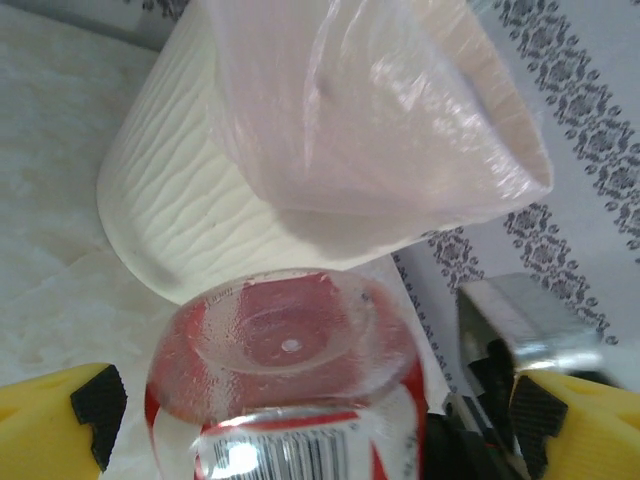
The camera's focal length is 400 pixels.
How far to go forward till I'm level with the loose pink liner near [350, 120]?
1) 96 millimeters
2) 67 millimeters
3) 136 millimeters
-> 1) 96 millimeters
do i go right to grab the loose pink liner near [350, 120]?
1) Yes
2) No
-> 1) Yes
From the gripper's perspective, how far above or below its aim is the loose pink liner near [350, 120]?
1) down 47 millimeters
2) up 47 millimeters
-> 2) up 47 millimeters
